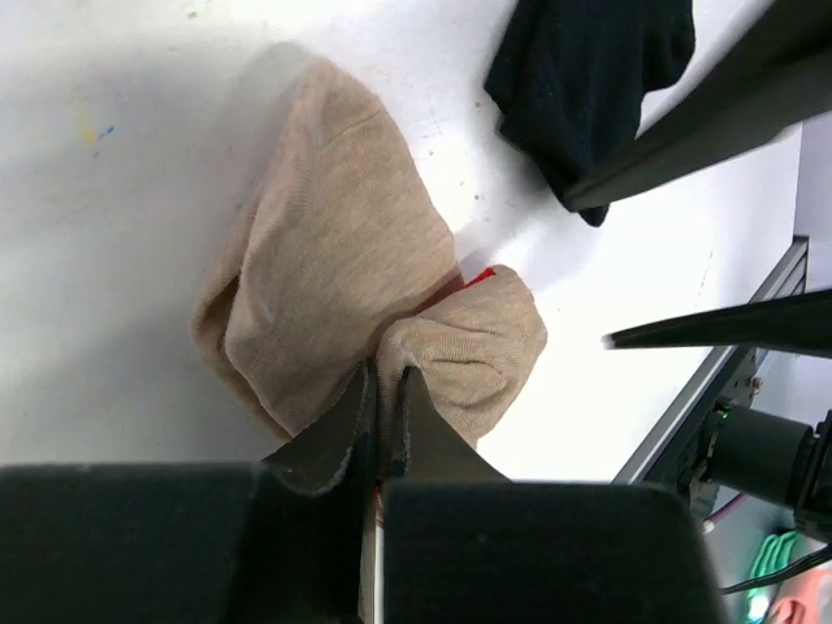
If the robot collected items in top-down order as shown in the photo, which of the beige knit sock at (339, 250) or the black knit sock at (576, 65) would be collected earlier? Answer: The black knit sock
Moving the center of a region of interest from the black knit sock at (576, 65) over to the beige knit sock at (339, 250), is the horizontal move to the left or right? Answer: Left
Where should a robot be, right or left of the black knit sock at (576, 65), to push it away from the side edge of the picture it's nearest? Answer: Right
